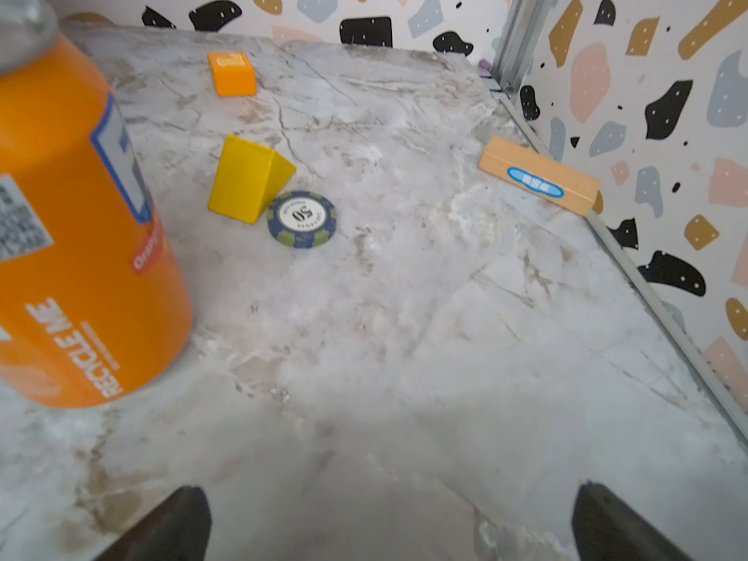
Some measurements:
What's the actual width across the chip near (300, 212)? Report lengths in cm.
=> about 4 cm
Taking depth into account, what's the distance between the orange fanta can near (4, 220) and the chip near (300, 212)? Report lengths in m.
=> about 0.15 m
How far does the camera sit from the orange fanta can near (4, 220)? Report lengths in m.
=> about 0.09 m
